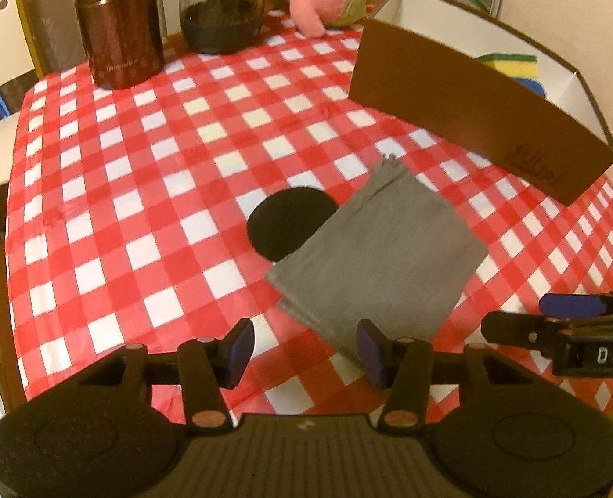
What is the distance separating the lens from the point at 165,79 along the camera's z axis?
369 millimetres

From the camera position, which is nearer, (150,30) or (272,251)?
(272,251)

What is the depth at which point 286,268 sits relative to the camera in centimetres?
25.0

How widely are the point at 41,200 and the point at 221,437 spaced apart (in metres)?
0.345

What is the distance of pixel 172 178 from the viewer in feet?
0.963

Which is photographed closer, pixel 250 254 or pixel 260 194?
pixel 250 254

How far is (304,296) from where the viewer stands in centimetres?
24.4

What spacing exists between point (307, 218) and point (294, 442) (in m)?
0.234

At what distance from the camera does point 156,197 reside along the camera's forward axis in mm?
282

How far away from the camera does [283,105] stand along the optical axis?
0.358 meters

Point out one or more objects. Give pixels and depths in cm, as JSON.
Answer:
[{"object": "folded grey cloth", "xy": [376, 256], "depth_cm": 26.9}]

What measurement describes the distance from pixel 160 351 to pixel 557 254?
0.419 meters

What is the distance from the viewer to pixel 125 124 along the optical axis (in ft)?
1.056

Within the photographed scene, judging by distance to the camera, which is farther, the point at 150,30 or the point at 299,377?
the point at 150,30

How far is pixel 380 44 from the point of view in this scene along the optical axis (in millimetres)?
293

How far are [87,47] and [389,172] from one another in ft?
1.333

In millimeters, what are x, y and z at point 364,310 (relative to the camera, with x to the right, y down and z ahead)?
(44, 47, 244)

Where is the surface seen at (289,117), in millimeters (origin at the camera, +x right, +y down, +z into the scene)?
(-20, -148, 349)
